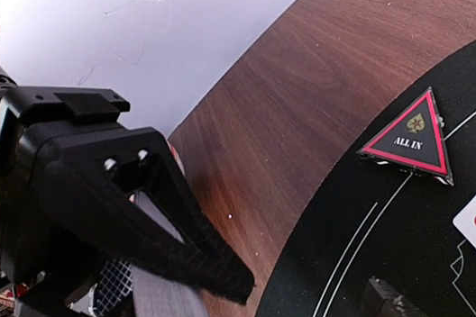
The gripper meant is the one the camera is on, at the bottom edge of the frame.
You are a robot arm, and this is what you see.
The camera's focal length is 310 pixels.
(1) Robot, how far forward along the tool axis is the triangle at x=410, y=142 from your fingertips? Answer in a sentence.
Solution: Ignoring sideways offset, the triangle at x=410, y=142 is ahead of the fingertips along the gripper's pointing direction by 0.096 metres.
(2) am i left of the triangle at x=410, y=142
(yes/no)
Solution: Yes.
